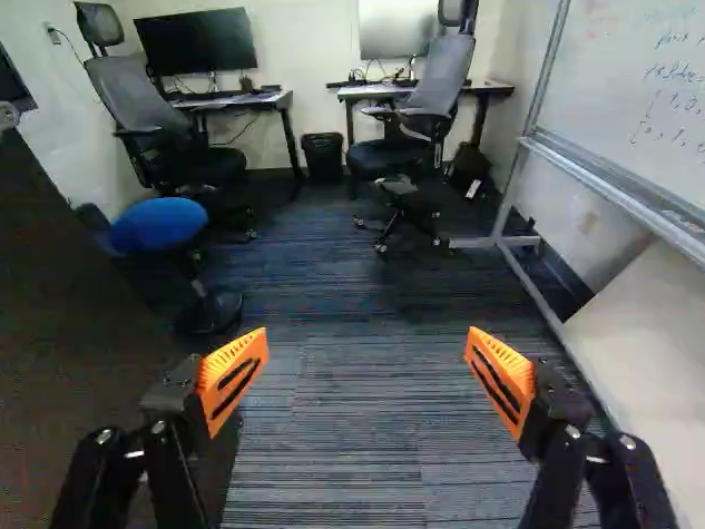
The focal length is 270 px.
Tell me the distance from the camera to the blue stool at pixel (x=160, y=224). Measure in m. 0.96m.
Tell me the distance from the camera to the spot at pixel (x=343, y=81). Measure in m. 2.26m.
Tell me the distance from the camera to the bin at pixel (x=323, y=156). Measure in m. 2.46m.
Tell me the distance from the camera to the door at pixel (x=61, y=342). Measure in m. 0.42m.
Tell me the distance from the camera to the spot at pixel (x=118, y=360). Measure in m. 0.52m.
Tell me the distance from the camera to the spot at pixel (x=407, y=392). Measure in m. 1.00m.
